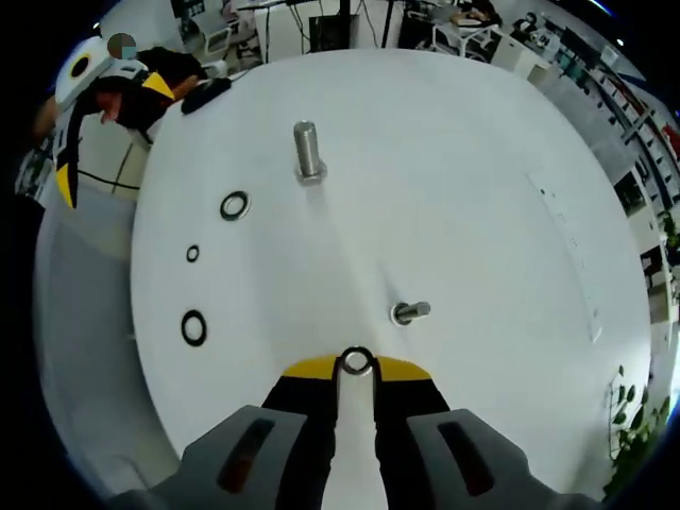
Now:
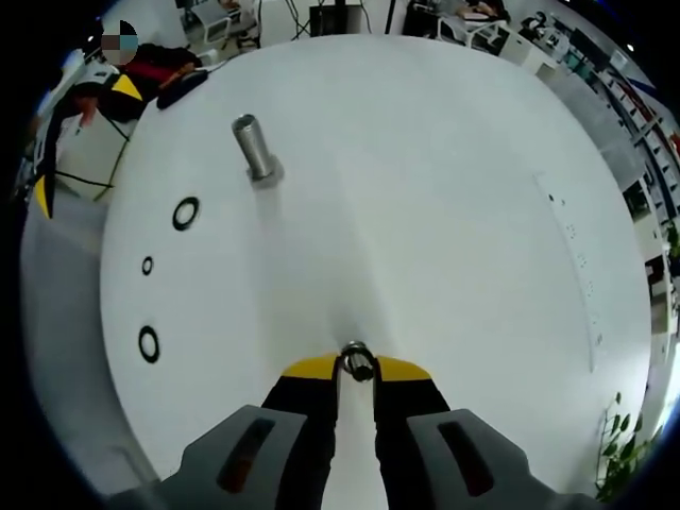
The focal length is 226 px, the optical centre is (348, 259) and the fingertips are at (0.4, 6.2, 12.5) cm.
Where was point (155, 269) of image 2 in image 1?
[201, 257]
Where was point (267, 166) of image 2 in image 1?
[316, 165]
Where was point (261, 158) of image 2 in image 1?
[312, 158]
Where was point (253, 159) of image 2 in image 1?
[304, 159]
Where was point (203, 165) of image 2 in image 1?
[246, 163]
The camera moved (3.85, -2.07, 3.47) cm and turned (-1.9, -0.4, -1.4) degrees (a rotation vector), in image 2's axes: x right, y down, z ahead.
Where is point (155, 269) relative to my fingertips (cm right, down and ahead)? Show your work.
Match in image 1: (201, 257)
Lens distortion: too large to triangulate
Estimated depth ≈ 15.5 cm
Right of the camera ≈ -18.2 cm
Down from the camera ≈ 0.9 cm
Offset = (right, down, depth) − fingertips = (-18.2, 0.9, 15.5) − (0.4, 6.2, 12.5) = (-18.6, -5.3, 3.0) cm
Between the fingers? no
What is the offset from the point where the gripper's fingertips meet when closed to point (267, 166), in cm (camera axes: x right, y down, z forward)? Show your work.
Match in image 1: (316, 165)
Lens distortion: too large to triangulate
Estimated depth ≈ 16.1 cm
Right of the camera ≈ -6.5 cm
Down from the camera ≈ -7.5 cm
Offset = (right, down, depth) − fingertips = (-6.5, -7.5, 16.1) − (0.4, 6.2, 12.5) = (-6.9, -13.7, 3.6) cm
Between the fingers? no
